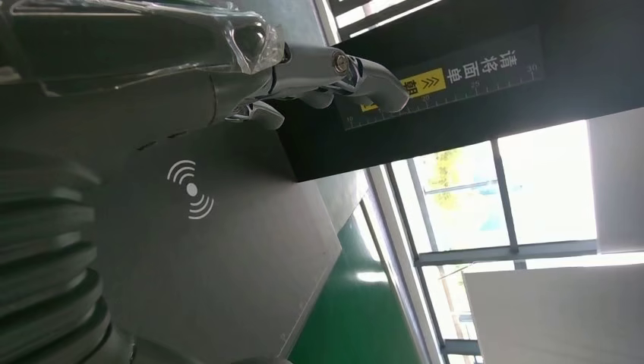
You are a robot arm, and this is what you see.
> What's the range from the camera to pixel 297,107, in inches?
Approximately 13 in.
